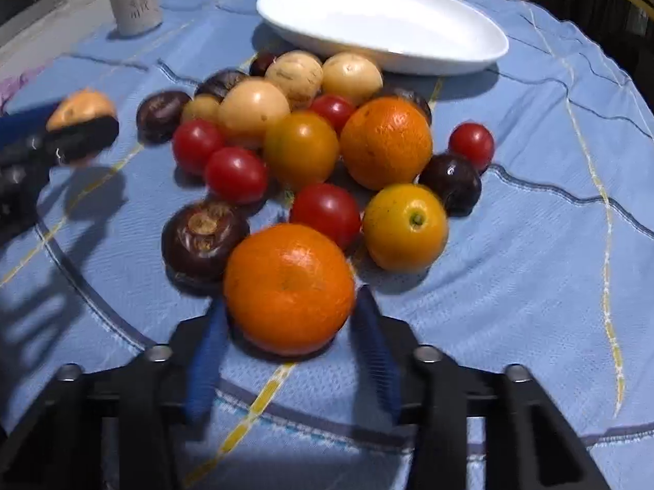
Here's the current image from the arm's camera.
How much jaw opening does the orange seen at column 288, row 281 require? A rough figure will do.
about 4 centimeters
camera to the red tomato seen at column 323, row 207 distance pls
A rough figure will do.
about 13 centimeters
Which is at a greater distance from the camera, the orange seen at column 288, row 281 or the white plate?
the white plate
